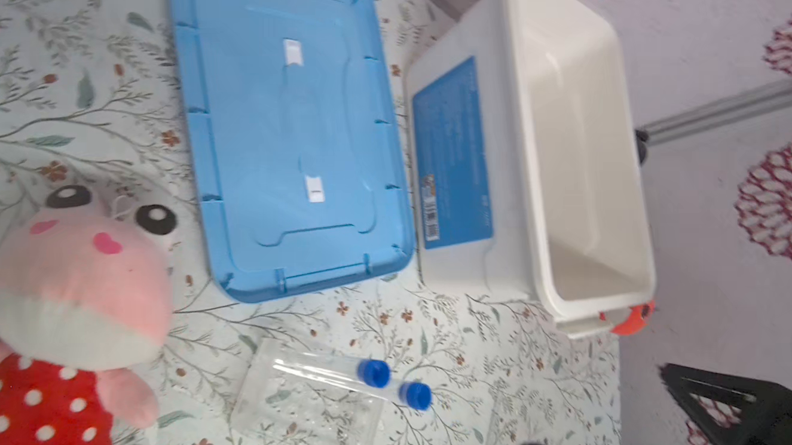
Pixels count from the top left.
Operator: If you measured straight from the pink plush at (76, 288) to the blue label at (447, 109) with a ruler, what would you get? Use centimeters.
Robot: About 38.2 centimeters.
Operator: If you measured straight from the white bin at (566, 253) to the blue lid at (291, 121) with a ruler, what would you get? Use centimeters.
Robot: About 39.0 centimeters.
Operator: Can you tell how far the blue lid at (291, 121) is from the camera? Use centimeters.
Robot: About 41.7 centimeters.
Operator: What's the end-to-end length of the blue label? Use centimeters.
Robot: About 17.8 centimeters.
